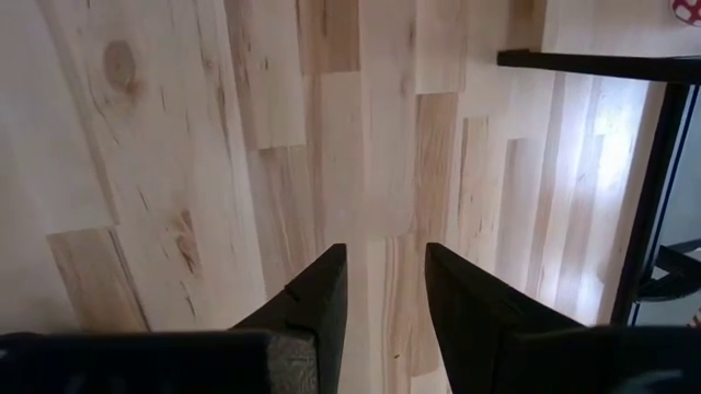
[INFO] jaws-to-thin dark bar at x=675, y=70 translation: right: 139 mm / up: 54 mm / forward: 83 mm
